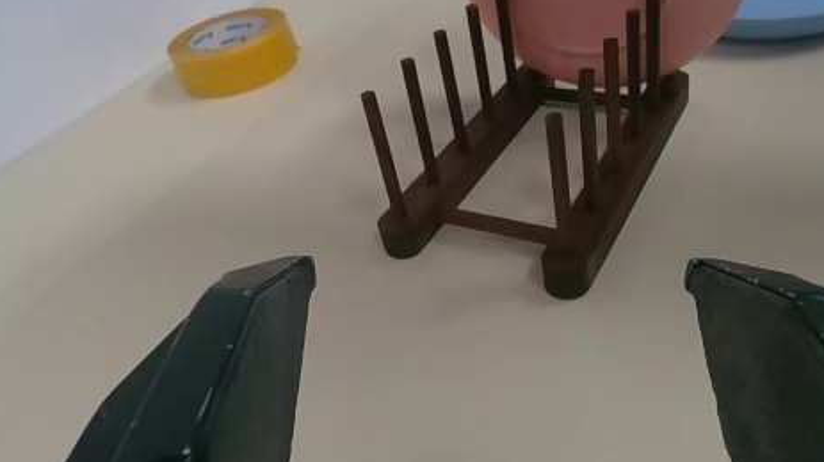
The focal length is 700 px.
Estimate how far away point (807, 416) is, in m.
0.073
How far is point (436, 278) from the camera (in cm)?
35.7
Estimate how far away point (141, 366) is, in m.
0.068
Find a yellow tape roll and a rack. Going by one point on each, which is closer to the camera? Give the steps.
Yellow tape roll: at (234, 50), depth: about 56.4 cm
Rack: at (529, 164), depth: about 42.5 cm
Depths: 42.5 < 56.4
Answer: rack
